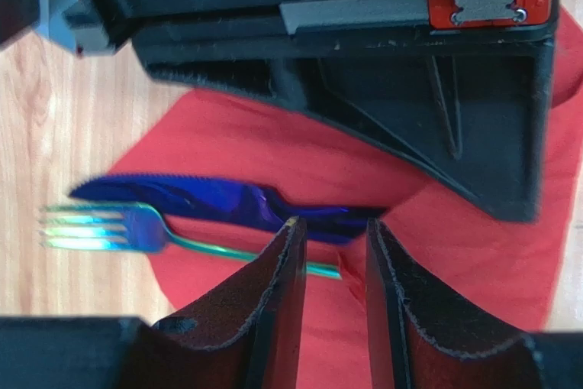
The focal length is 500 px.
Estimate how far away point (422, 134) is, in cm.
13.6
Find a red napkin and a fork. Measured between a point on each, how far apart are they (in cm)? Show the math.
Red napkin: at (224, 135), depth ≈ 21.1 cm
Fork: at (98, 225), depth ≈ 24.0 cm
Offset across the image ≈ 8.0 cm
Depth offset = 24.0 - 21.1 = 2.9 cm
Straight-line distance = √(offset across the image² + depth offset²) = √(8.0² + 2.9²) = 8.5 cm
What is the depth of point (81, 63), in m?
0.24
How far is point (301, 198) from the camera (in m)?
0.20
